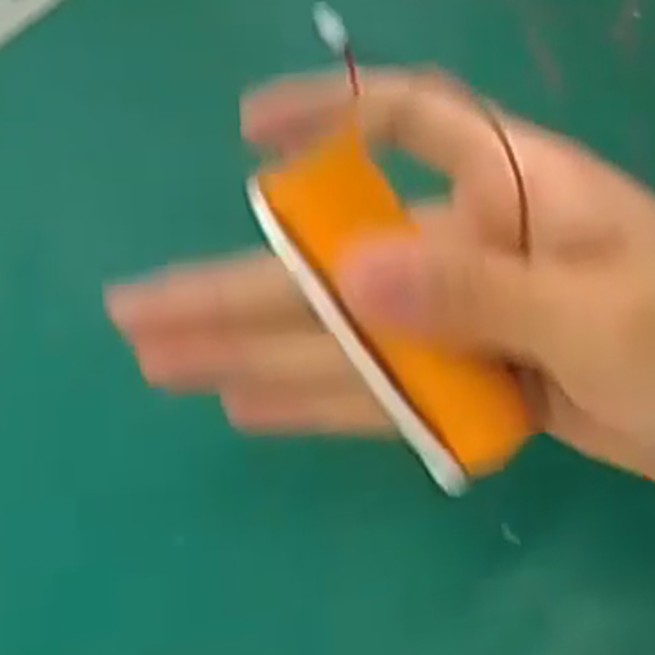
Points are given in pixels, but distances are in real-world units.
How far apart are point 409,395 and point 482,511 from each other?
86mm

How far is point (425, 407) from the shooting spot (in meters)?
0.239

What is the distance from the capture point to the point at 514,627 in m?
0.305

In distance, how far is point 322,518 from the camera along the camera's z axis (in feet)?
1.058

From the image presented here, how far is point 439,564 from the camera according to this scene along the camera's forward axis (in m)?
0.313

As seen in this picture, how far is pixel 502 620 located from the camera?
306 millimetres

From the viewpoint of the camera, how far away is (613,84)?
35.1 cm

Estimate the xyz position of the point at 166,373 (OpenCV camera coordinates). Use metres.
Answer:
(-0.032, 0.009, 0.255)

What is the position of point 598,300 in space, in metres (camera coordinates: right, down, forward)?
(0.049, -0.005, 0.218)

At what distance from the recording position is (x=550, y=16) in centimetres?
36.3

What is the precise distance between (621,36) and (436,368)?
0.166 meters

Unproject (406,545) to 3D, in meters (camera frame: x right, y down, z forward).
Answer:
(0.020, 0.055, 0.316)

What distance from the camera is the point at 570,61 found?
1.168 ft

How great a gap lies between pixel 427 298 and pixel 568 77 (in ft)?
0.518

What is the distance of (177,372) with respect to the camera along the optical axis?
0.837 ft
